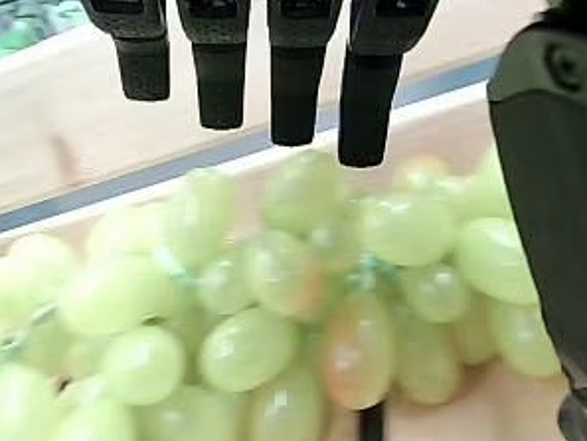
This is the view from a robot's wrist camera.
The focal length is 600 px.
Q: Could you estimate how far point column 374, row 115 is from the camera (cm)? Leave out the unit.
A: 13.8
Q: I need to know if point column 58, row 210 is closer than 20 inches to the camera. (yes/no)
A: Yes.
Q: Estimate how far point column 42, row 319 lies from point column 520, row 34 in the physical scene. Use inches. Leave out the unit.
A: 5.5
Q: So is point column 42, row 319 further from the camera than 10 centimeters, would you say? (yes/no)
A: Yes.
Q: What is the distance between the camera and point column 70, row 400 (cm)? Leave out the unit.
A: 14.6
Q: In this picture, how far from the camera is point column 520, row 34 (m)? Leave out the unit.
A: 0.065
